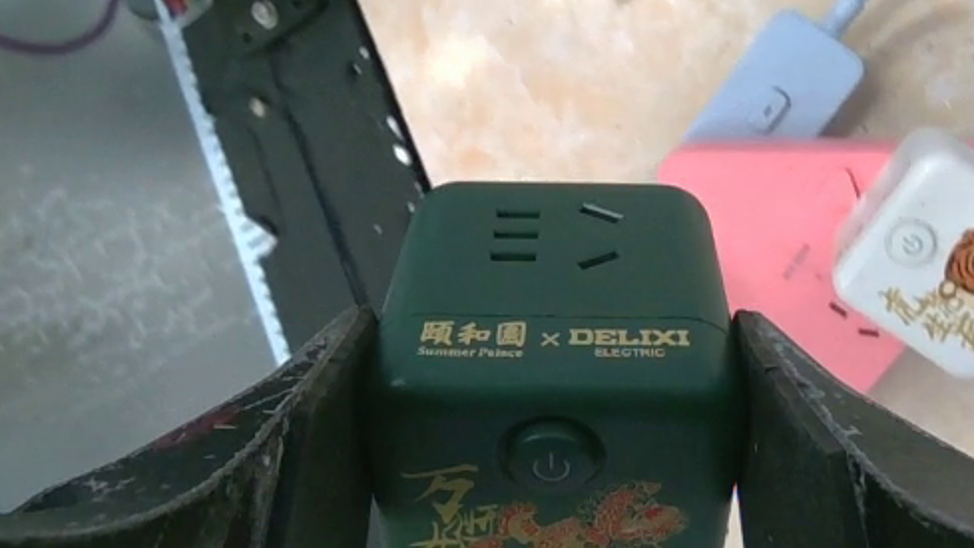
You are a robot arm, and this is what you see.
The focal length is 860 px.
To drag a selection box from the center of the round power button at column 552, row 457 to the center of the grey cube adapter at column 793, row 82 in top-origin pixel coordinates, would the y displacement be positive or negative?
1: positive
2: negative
2

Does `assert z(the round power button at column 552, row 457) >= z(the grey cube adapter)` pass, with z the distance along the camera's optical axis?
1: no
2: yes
1

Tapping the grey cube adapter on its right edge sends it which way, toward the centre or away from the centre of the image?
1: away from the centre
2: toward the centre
2

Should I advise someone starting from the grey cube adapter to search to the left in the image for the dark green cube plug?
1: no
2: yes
2

